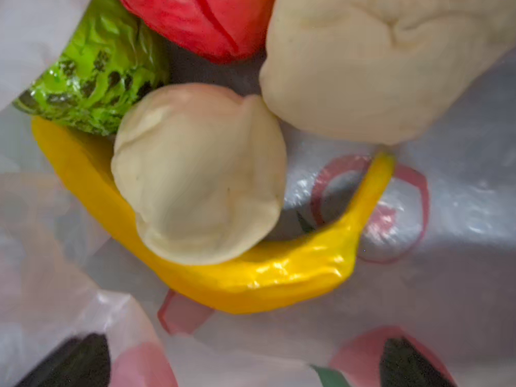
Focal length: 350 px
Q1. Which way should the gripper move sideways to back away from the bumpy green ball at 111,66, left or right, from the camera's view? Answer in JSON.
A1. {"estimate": "right"}

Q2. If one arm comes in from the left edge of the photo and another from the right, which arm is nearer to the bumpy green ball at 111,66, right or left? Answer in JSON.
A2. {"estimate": "left"}

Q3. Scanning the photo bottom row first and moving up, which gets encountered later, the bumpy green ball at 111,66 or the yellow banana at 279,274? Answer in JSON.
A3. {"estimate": "the bumpy green ball"}

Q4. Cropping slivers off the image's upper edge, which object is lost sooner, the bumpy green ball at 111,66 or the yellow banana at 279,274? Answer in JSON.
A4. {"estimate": "the bumpy green ball"}

